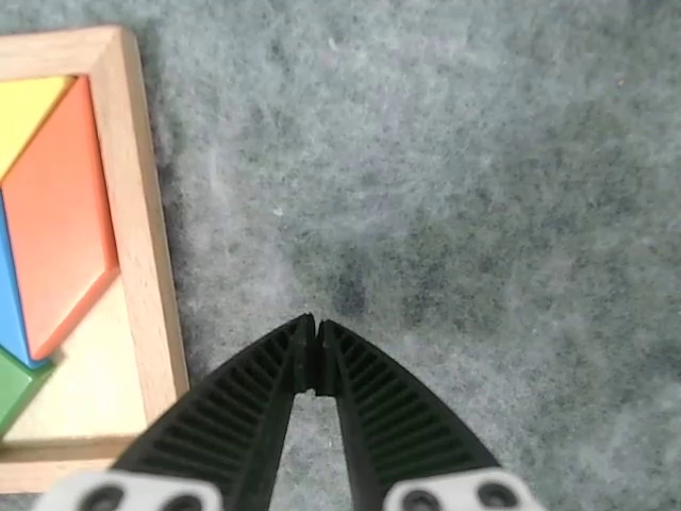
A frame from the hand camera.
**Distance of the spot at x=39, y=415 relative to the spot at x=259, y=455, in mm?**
93

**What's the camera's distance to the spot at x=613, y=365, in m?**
0.136

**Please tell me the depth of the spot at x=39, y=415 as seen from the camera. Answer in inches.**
5.6

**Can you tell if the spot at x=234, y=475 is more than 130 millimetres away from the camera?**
no

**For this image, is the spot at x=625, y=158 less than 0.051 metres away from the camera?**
no

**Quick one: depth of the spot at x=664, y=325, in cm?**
13.3

